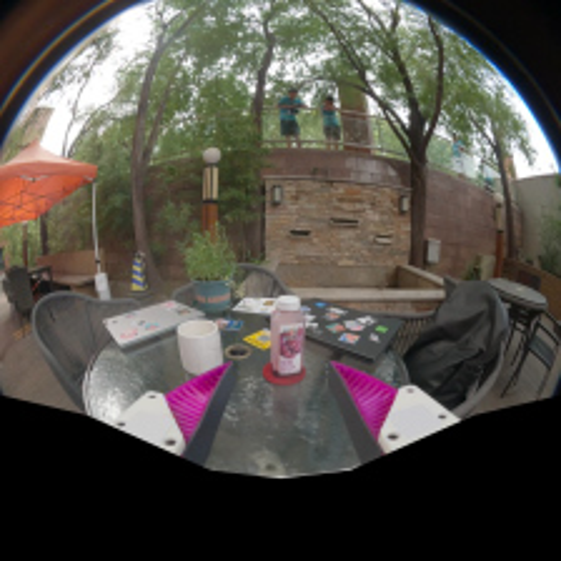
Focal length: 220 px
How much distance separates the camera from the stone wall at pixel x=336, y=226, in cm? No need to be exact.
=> 330
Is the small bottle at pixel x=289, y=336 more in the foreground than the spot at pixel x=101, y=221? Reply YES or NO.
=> YES
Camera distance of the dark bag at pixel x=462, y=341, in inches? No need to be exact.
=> 16
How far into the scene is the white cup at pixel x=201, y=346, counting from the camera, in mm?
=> 392
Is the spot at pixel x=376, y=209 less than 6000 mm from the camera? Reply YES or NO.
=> YES
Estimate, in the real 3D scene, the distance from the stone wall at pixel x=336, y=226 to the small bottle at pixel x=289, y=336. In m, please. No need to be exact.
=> 3.18
